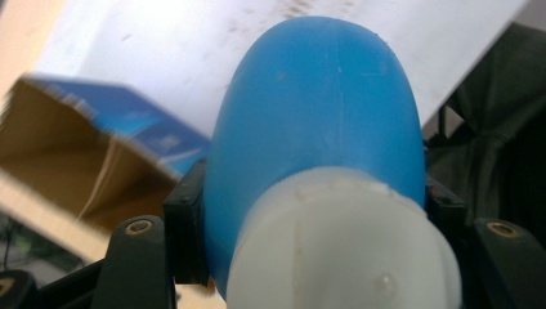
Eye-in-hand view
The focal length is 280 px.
The estimated depth of the spot at pixel (x=522, y=213) from the camera is forty-one centimetres.
Going straight from the spot at pixel (x=426, y=28) to the box @ (x=77, y=160) covers forty-eight centimetres.
In the comparison between the white cap @ (x=348, y=251) and the bottle @ (x=322, y=116), the closer to the camera is the white cap.
The box @ (x=77, y=160) appears at a camera distance of thirty-five centimetres.
The distance from the camera to the spot at pixel (x=256, y=156) is eight centimetres.
Looking through the camera, the spot at pixel (x=327, y=178) is about seven centimetres away.
A straight line from the white cap @ (x=348, y=251) to the bottle @ (x=322, y=116) would be four centimetres long.
